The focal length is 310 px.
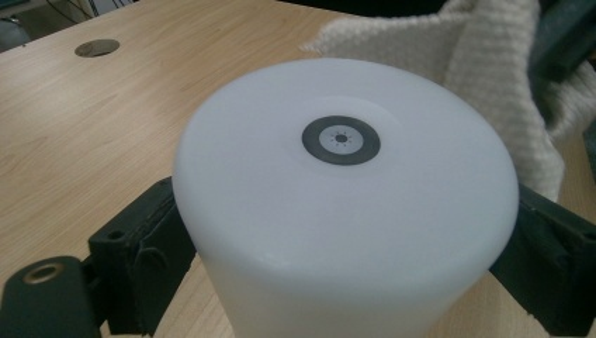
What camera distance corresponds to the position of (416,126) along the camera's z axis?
0.072 metres

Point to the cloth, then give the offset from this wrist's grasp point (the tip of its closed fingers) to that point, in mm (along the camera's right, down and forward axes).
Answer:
(485,64), offset (55, -44, -9)

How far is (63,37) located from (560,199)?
553 millimetres

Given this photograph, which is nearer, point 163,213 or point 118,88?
point 163,213

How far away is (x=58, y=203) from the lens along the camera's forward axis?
20.8cm

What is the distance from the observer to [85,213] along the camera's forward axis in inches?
7.99

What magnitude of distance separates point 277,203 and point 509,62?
93 mm

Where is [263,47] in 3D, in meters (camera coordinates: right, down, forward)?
(-0.043, -0.150, 0.375)

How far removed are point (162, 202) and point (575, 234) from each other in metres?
0.091

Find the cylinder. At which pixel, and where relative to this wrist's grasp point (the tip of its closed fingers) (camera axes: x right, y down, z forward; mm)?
[345,204], offset (-1, -1, -56)

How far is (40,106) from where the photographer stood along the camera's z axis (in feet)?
0.934

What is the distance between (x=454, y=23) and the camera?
4.32 inches

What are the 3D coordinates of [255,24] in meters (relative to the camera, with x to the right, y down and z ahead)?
(-0.060, -0.200, 0.422)

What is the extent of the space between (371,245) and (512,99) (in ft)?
0.278

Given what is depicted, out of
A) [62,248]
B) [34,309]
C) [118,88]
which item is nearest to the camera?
[34,309]

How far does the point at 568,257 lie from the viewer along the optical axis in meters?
0.061

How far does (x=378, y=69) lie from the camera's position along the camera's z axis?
87 millimetres

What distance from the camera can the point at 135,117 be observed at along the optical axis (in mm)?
275

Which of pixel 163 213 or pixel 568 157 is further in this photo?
pixel 568 157
